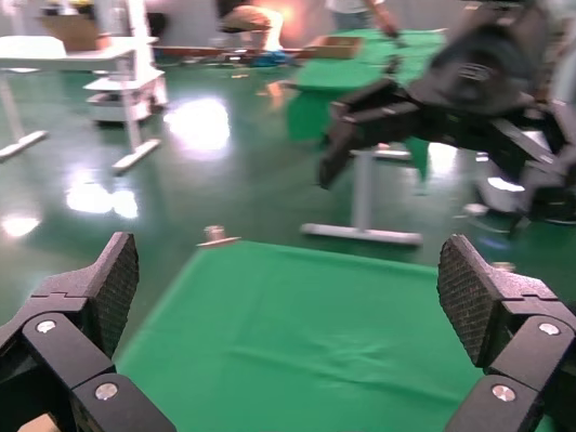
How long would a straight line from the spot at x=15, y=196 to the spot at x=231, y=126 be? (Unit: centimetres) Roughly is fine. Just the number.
164
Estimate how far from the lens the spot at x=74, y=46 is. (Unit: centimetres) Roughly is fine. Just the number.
275
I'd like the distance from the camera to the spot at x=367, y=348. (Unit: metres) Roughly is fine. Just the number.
0.70
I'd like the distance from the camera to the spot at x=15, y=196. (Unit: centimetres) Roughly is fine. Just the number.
275
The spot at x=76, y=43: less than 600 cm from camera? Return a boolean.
true
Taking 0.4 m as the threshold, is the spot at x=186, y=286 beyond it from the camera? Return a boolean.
true
